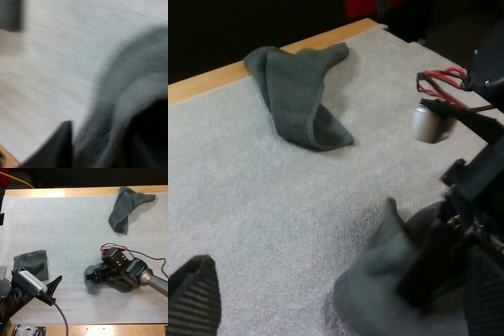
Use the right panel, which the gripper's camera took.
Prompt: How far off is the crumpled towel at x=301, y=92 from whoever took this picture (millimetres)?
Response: 643 millimetres from the camera.

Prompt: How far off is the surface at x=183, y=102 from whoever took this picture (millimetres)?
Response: 649 millimetres from the camera.

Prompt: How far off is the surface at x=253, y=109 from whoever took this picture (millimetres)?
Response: 648 millimetres from the camera.

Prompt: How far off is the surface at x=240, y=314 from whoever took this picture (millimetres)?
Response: 414 millimetres from the camera.

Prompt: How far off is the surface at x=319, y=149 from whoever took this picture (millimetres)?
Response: 593 millimetres from the camera.

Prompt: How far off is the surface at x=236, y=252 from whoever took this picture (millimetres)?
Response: 465 millimetres from the camera.

